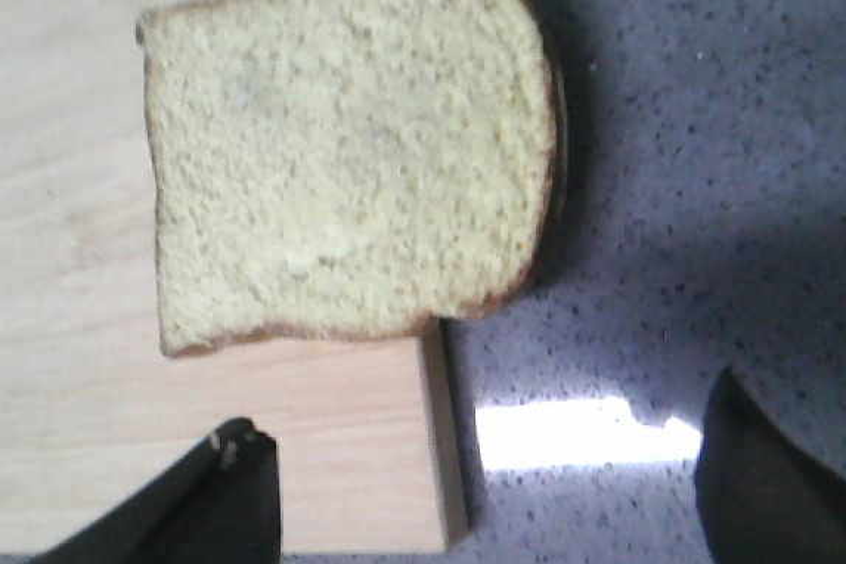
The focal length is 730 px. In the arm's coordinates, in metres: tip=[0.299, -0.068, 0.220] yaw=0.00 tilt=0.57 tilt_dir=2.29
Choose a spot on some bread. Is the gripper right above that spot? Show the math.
Bread: at (352, 127)
Going straight down, the gripper lands at: (630, 389)
Gap right in the picture ≈ -0.072 m
Gap up in the picture ≈ 0.080 m
Picture right, in the arm's axes = (cos(yaw), sin(yaw)) = (cos(0.00), sin(0.00)) = (1.000, 0.000)
Picture up, in the arm's axes = (-sin(yaw), cos(yaw)) = (0.000, 1.000)
Move = gap right · picture right + gap up · picture up = -0.072 · (1.000, 0.000) + 0.080 · (0.000, 1.000) = (-0.072, 0.080) m
Goal = tip + move = (0.299, -0.068) + (-0.072, 0.080) = (0.227, 0.012) m
Distance to move = √((-0.072)² + 0.080²) = 0.108 m
Lined up (within 0.02 m)? 0.108 ≥ 0.02, so no
